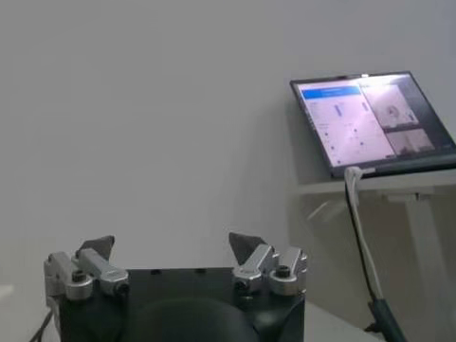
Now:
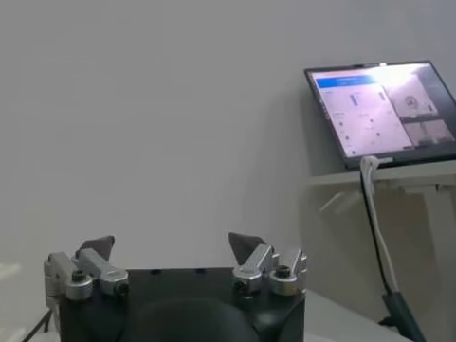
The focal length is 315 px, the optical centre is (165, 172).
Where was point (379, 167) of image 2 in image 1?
[363, 177]
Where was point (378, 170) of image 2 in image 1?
[362, 180]
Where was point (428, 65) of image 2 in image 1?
[408, 76]
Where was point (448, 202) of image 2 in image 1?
[428, 210]
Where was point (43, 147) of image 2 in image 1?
[34, 161]
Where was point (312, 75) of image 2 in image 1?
[297, 86]
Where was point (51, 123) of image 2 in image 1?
[42, 137]
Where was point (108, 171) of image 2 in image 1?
[99, 184]
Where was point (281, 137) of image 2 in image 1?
[268, 147]
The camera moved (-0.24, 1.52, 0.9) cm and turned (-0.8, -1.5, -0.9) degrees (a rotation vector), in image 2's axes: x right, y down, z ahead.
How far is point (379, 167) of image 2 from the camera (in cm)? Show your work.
Same point in image 1: (363, 177)
Lens distortion: small
With the camera's turn undone = (363, 177) rotated by (0.8, 1.5, 0.9) degrees = (375, 176)
Disparity in y = 176 - 167 = 9 px, too small to triangulate
Estimated depth ≈ 51.7 cm
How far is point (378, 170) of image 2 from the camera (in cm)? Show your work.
Same point in image 1: (362, 180)
Lens distortion: small
With the camera's turn undone = (362, 180) rotated by (0.8, 1.5, 0.9) degrees = (373, 179)
Disparity in y = 179 - 170 = 9 px, too small to triangulate
Estimated depth ≈ 50.7 cm
